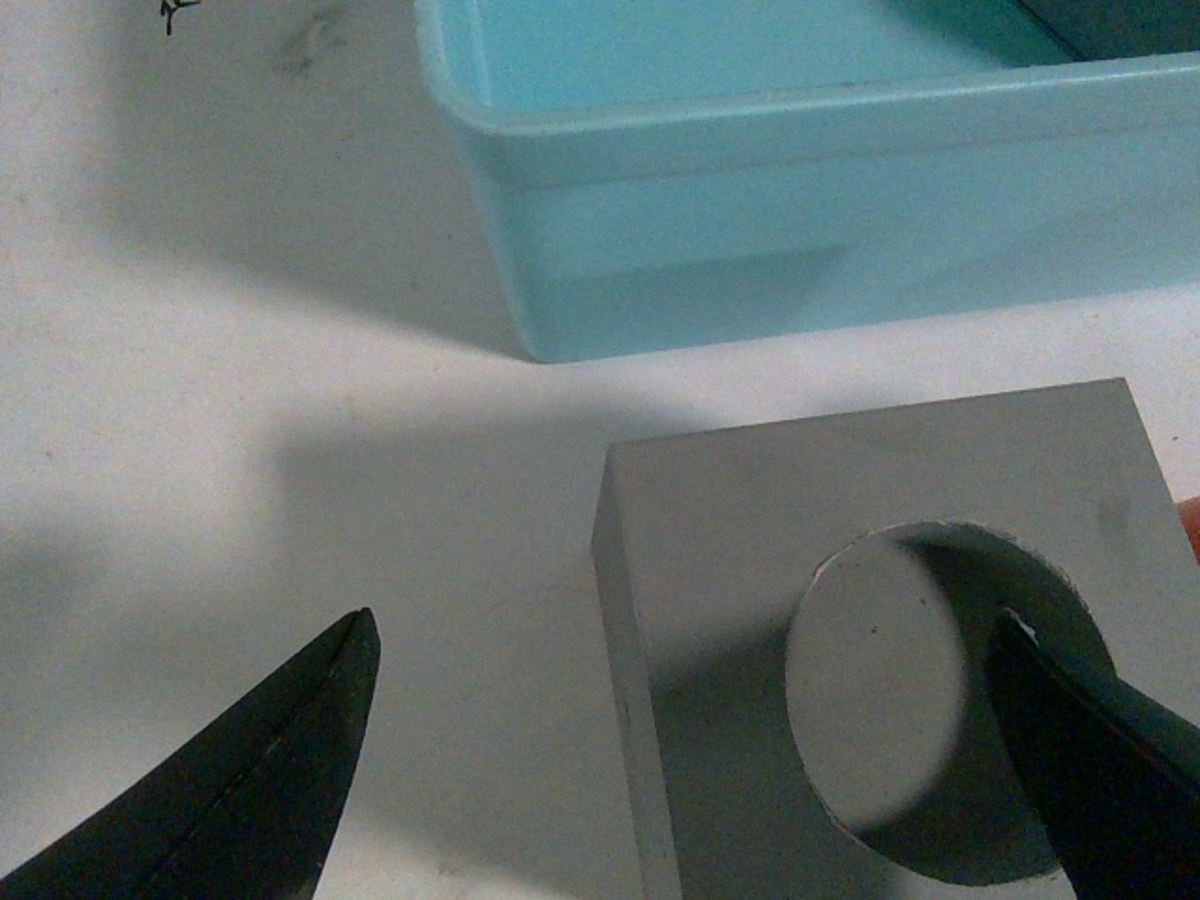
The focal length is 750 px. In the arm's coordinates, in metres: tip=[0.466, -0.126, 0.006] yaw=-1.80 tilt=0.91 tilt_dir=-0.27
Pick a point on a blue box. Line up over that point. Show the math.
Blue box: pixel (702, 169)
Where the gripper would land: (659, 625)
Offset right in the picture ≈ 0.005 m
Offset up in the picture ≈ 0.070 m
Picture right, in the arm's axes = (cos(yaw), sin(yaw)) = (cos(-1.80), sin(-1.80)) = (-0.227, -0.974)
Picture up, in the arm's axes = (-sin(yaw), cos(yaw)) = (0.974, -0.227)
Move = offset right · picture right + offset up · picture up = 0.005 · (-0.227, -0.974) + 0.070 · (0.974, -0.227) = (0.067, -0.021) m
Goal = tip + move = (0.466, -0.126) + (0.067, -0.021) = (0.533, -0.147) m
Length of the move = √(0.067² + (-0.021)²) = 0.070 m
Already lined up (within 0.02 m)? 0.070 ≥ 0.02, so no
